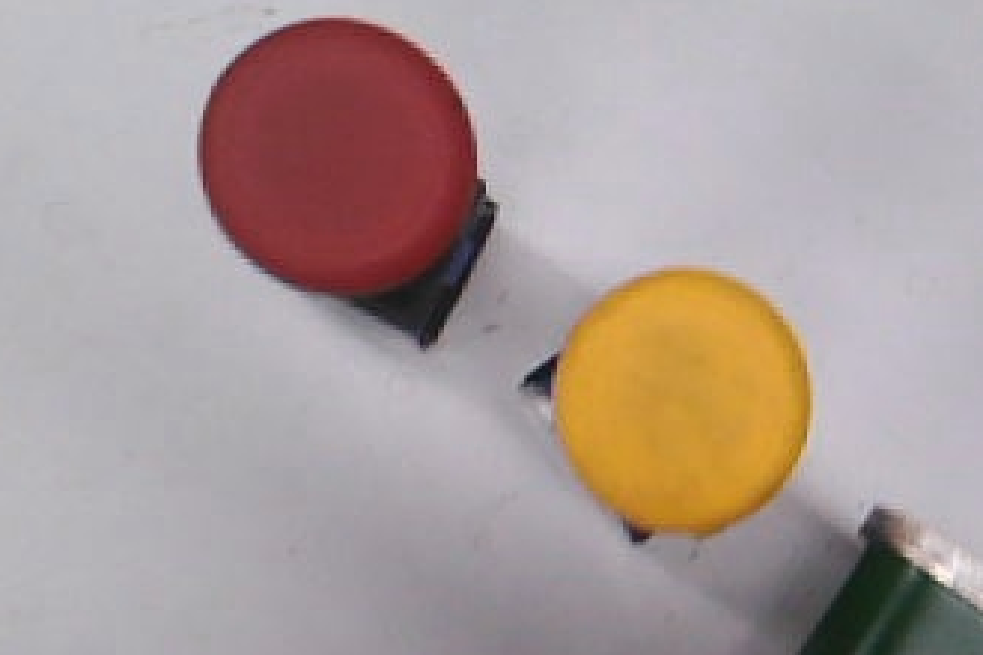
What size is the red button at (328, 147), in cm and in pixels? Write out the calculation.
Real size ≈ 3.8 cm
Endpoints: (239, 58), (439, 258)
Size in pixels = √((439 - 239)² + (258 - 58)²) = 283 px
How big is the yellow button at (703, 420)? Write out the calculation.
Real size ≈ 3.8 cm
Endpoints: (591, 308), (776, 493)
Size in pixels = √((776 - 591)² + (493 - 308)²) = 262 px
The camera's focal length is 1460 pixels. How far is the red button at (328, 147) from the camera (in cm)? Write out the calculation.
Depth = focal length × real size / size in pixels = 1460 × 3.8 / 283 = 19.6 cm
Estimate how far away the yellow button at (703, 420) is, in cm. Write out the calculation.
Depth = focal length × real size / size in pixels = 1460 × 3.8 / 262 = 21.2 cm
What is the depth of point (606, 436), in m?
0.211
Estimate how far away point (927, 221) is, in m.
0.294
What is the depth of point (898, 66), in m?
0.293
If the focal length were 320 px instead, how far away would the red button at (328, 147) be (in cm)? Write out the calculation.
Depth = focal length × real size / size in pixels = 320 × 3.8 / 283 = 4.3 cm
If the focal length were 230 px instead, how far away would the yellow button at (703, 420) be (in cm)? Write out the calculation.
Depth = focal length × real size / size in pixels = 230 × 3.8 / 262 = 3.3 cm
